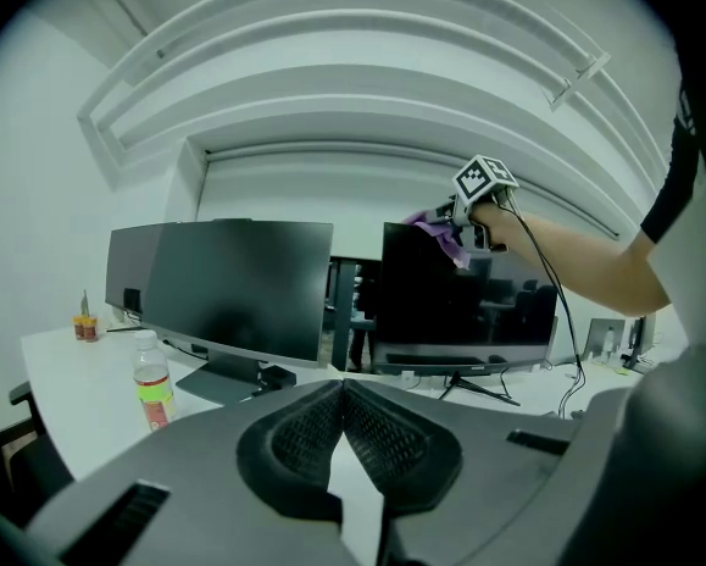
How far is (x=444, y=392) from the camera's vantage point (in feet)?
1.613

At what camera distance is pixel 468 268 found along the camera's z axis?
0.444m

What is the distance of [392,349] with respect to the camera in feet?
1.496

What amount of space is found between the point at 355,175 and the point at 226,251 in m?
0.753

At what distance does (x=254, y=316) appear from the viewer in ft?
1.258

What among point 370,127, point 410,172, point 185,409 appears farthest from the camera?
point 410,172

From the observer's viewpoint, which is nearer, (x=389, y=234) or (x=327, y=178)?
(x=389, y=234)

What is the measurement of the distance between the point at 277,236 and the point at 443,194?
2.895 feet

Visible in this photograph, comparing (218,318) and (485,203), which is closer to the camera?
(485,203)

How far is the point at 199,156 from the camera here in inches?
31.37

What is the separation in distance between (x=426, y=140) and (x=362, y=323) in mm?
999

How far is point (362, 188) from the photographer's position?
883 mm

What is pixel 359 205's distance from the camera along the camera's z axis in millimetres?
883

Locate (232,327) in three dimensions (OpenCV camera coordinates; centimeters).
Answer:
(-28.4, 10.4, 37.8)

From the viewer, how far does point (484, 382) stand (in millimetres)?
559

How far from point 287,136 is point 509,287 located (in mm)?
1179

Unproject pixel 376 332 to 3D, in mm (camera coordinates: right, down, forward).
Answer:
(59, 125, 456)

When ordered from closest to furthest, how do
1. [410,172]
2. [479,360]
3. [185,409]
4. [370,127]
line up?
[185,409]
[479,360]
[370,127]
[410,172]

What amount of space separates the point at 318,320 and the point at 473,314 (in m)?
0.405

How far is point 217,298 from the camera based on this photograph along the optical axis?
38.9 centimetres

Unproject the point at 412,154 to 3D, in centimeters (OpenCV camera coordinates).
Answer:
(32.4, -68.5, 85.8)

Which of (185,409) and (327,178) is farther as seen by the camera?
(327,178)

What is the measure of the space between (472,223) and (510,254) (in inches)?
10.63
